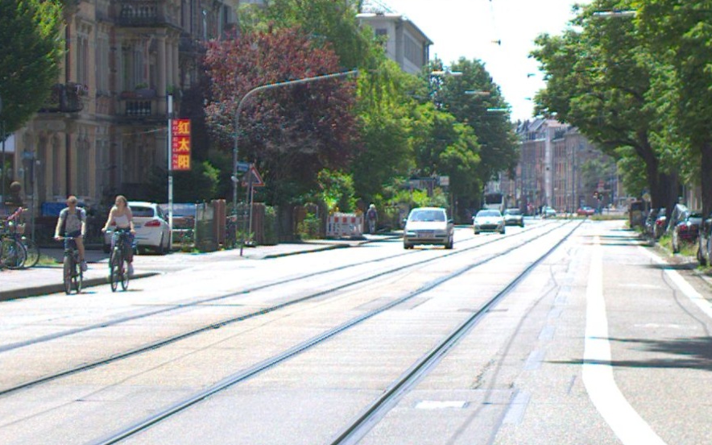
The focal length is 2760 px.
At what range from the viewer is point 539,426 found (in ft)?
58.8

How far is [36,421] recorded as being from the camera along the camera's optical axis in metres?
18.4

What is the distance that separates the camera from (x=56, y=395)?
67.8 feet

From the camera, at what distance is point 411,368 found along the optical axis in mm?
24064

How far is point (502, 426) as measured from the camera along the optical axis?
18.0m

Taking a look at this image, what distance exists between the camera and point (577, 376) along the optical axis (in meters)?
22.7

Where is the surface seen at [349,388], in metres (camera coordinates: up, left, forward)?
(-1.28, 0.05, 21.43)

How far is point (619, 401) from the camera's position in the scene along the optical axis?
65.6 feet

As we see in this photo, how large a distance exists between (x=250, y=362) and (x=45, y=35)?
4467 cm

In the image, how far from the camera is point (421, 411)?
63.3ft

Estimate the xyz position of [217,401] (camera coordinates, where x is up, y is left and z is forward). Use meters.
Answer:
(-1.30, 1.02, 20.25)

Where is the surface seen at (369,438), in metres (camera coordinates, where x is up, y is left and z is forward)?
(-1.36, -0.08, 17.58)

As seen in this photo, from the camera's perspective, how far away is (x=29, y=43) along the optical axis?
68307 millimetres
